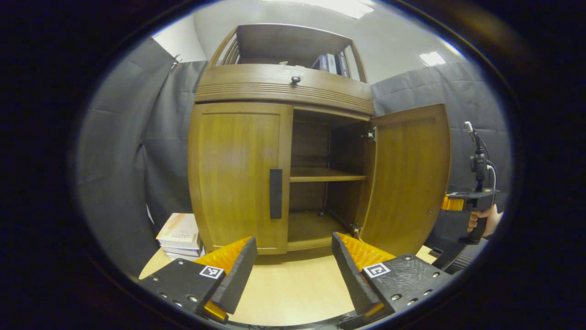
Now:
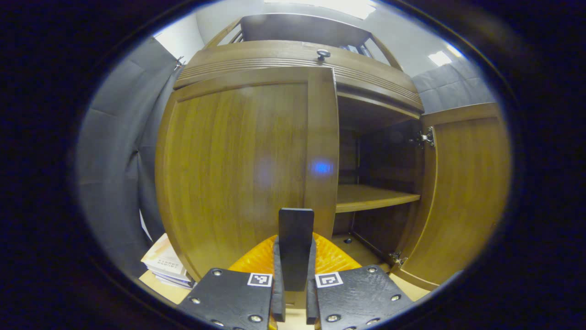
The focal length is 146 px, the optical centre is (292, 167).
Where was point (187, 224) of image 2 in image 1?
[208, 191]
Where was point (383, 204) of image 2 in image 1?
[332, 179]
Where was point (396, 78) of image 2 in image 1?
[354, 90]
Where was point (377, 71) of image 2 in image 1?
[338, 87]
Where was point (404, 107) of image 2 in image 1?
[356, 113]
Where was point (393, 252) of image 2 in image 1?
[352, 223]
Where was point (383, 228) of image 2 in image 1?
[346, 202]
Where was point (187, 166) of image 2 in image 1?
[211, 154]
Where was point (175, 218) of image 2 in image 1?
[199, 188]
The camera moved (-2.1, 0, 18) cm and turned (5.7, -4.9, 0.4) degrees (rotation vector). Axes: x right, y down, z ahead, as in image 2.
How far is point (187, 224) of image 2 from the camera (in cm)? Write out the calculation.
Match in image 1: (208, 191)
Lens distortion: too large to triangulate
Depth ≈ 18.6 cm
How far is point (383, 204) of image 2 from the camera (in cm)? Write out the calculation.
Match in image 1: (332, 179)
Lens distortion: too large to triangulate
Depth ≈ 24.6 cm
